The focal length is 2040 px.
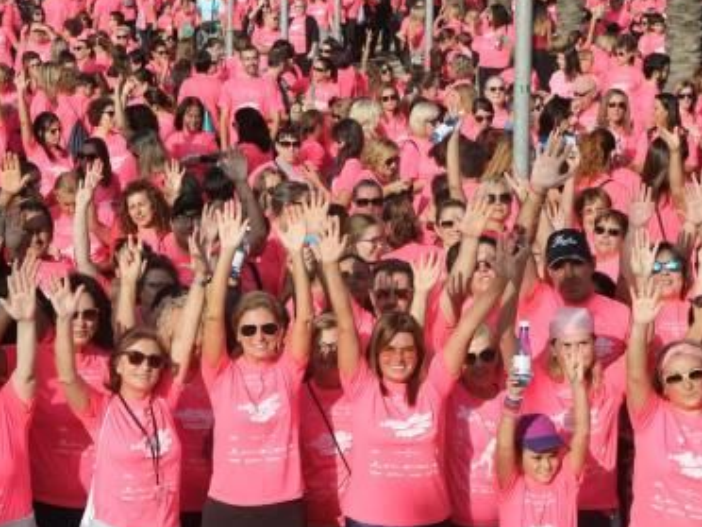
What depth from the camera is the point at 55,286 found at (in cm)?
730

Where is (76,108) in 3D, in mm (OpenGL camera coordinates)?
(-1949, 1101, -14402)

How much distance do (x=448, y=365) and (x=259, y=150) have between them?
20.1ft

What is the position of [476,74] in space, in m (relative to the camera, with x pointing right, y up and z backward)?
(1.11, 1.68, -18.26)

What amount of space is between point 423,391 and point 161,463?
0.95 meters

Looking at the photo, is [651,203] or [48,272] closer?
[48,272]

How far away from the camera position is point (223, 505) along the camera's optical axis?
7067 mm

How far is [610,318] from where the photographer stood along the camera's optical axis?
26.7 ft

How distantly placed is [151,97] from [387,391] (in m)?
7.54

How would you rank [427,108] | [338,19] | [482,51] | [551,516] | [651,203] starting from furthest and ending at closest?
1. [338,19]
2. [482,51]
3. [427,108]
4. [651,203]
5. [551,516]

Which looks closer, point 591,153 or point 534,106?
point 591,153

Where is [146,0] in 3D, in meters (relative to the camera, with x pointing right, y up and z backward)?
(-2.92, 3.74, -29.00)

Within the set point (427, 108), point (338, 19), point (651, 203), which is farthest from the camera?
point (338, 19)

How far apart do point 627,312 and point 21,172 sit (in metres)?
3.93

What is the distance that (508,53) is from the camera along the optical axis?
20.6 metres

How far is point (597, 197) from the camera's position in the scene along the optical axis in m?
9.56

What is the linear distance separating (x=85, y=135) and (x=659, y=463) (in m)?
7.56

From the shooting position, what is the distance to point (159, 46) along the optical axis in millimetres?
19504

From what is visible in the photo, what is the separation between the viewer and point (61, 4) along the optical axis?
2782cm

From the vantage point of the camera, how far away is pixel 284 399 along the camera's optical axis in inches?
278

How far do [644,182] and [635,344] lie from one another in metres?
4.06

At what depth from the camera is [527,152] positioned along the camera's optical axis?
1099 cm

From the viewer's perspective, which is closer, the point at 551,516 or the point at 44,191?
the point at 551,516
